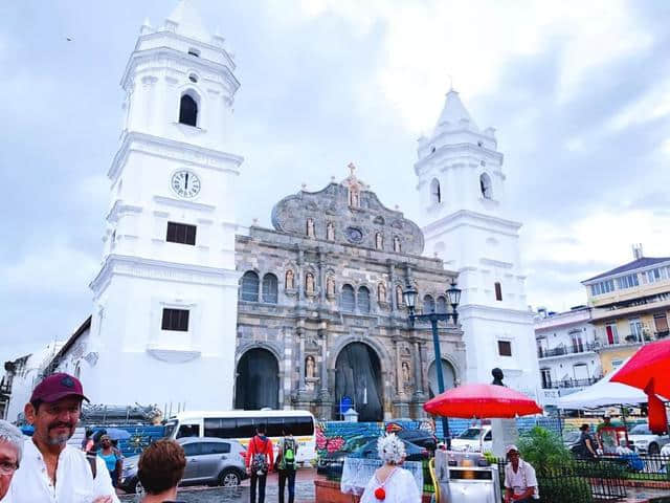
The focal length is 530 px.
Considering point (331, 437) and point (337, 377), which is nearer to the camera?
point (331, 437)

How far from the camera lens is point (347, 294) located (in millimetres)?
28109

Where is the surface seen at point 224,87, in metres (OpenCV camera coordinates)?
(-5.53, -8.21, 26.59)

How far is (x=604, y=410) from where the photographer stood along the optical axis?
29.4 m

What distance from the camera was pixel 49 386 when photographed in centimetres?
288

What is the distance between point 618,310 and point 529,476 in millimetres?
34201

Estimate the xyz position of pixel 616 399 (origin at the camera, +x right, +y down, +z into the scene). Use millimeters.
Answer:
(6330, 3336, 11953)

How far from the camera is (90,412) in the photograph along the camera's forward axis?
1827 cm

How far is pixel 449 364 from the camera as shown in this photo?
99.4 ft

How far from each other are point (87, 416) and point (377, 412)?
1379 cm

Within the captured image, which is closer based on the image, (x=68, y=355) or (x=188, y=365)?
(x=188, y=365)

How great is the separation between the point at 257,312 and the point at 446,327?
11784mm

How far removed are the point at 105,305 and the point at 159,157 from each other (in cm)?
692

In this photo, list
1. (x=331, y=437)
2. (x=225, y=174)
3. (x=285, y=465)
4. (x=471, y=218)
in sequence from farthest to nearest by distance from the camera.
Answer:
(x=471, y=218)
(x=225, y=174)
(x=331, y=437)
(x=285, y=465)

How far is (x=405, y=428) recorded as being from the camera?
22.8 m

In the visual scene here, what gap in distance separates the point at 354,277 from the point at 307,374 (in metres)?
6.04

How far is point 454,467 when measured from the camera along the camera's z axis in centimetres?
750

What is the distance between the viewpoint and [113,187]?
26.1 metres

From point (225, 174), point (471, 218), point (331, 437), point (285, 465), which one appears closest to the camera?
point (285, 465)

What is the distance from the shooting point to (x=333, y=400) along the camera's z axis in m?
25.2

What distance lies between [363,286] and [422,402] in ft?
21.9

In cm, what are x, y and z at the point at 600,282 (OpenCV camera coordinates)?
(2044, 238, 4088)

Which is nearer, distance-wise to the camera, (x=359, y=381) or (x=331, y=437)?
(x=331, y=437)
